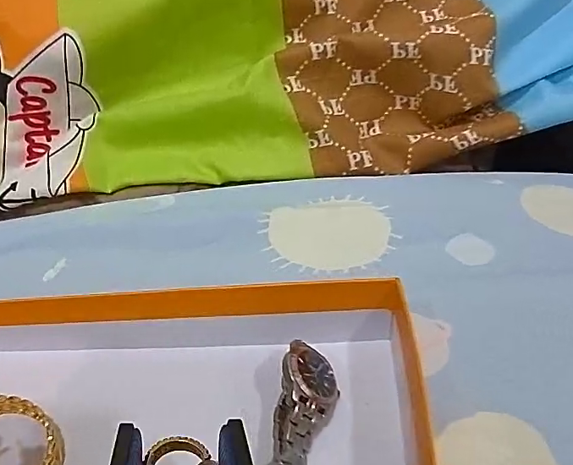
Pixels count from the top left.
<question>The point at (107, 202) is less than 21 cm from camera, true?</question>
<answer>No.</answer>
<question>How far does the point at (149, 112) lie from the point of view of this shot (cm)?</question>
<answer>Approx. 33.4 cm.</answer>
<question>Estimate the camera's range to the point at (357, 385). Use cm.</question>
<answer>Approx. 18.3 cm.</answer>
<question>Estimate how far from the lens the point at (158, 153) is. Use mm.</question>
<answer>Approx. 336 mm.</answer>
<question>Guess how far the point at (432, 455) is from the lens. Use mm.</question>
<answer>Approx. 130 mm.</answer>
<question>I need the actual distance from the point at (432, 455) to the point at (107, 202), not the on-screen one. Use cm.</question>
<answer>Approx. 26.6 cm.</answer>
